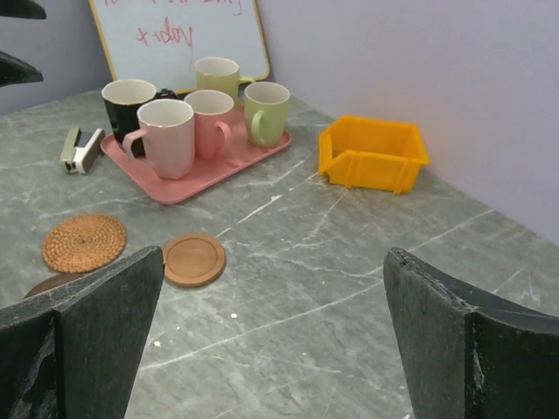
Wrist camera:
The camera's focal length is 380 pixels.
Q: Moving the orange-brown coaster at [194, 254] the least distance sideways to touch a side border, which border, left or right, would it touch?
A: Left
Q: On which side should I place a label so it stays clear of the orange-brown coaster at [194, 254], left or right?
A: Right
